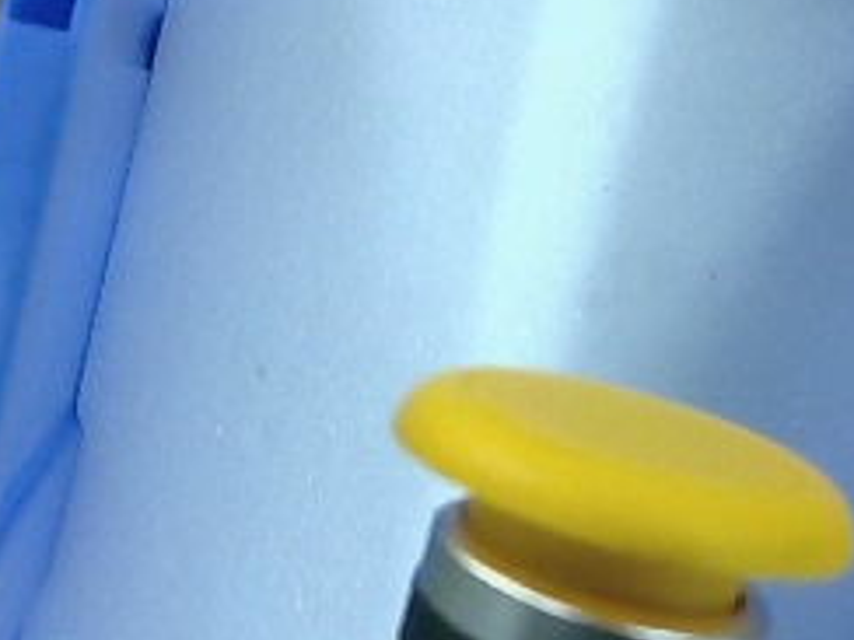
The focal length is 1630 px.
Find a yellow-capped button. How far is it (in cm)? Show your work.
Location: (617, 498)
Edges: (397, 429), (832, 574)
Apparent span = sqrt((832 - 397)^2 + (574 - 429)^2) = 459 px
Physical span: about 4.2 cm
Distance from the camera = focal length * physical span / apparent span = 1630 * 4.2 / 459 = 14.9 cm
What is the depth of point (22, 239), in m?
0.223
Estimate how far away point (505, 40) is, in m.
0.335
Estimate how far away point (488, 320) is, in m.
0.337
